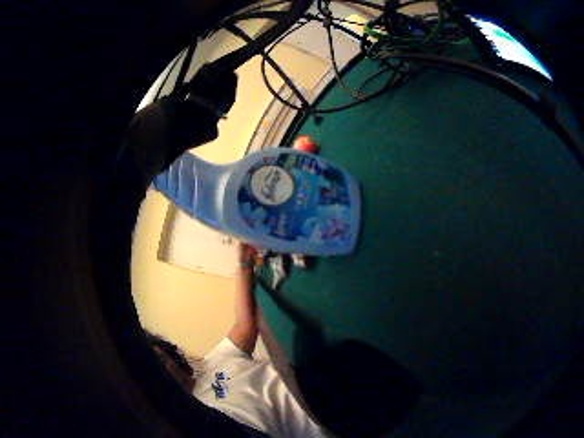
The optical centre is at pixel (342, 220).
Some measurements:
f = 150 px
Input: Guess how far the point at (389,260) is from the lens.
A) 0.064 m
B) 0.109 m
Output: B
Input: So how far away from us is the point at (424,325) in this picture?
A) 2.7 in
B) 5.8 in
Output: A
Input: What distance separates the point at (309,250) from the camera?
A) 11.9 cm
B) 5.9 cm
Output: A
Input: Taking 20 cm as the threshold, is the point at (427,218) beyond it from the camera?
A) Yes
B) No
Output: B
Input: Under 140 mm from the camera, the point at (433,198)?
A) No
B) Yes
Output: B
